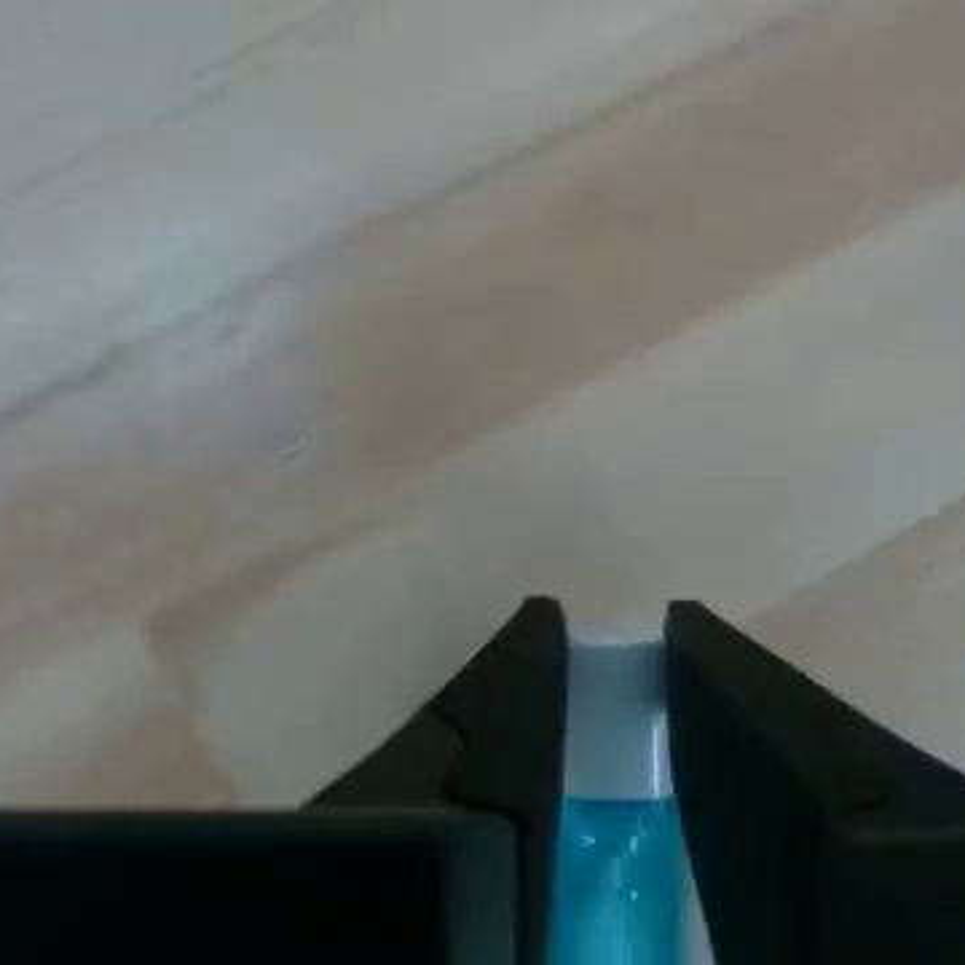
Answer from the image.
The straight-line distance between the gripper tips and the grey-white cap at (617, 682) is 0.6 centimetres.
